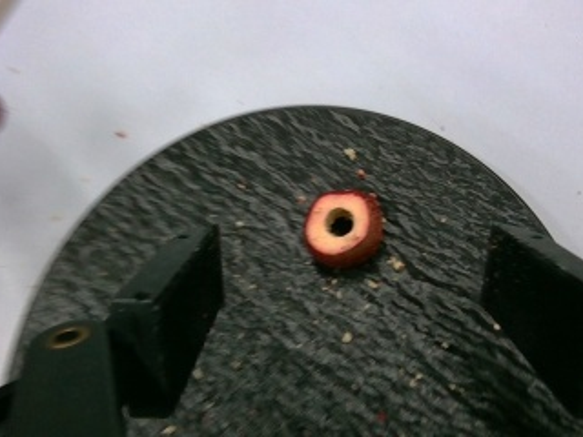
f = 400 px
So how far away from us is the surface at 352,101 in this picture?
Options: 205 mm | 120 mm
205 mm
Looking at this photo, what's the depth of the surface at 399,88?
Options: 202 mm | 60 mm | 371 mm | 110 mm
202 mm
Which has the larger distance to the camera, the surface at 509,51 or the surface at 102,59?
Options: the surface at 102,59 | the surface at 509,51
the surface at 102,59
Could you work out the distance between the surface at 102,59 and the surface at 274,357?
Options: 384 mm | 219 mm
219 mm
how far away is the surface at 279,60 from the camera in this shot
Options: 117 mm | 227 mm
227 mm
